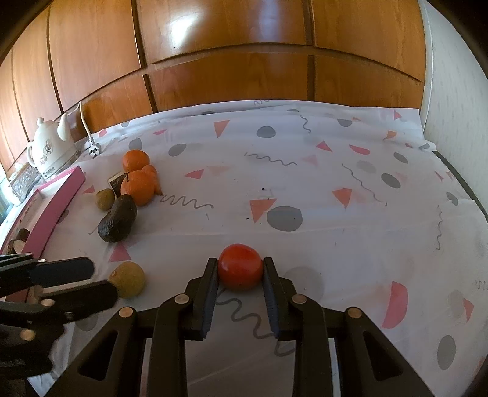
Q1. depth from camera for the red tomato
[millimetres] Answer in a sentence.
A1. Looking through the camera, the red tomato is about 104 mm away.

Q2. For a two-finger grasp, how wide is the red tomato, in millimetres? Answer in a sentence.
A2. The width across the red tomato works out to 27 mm.

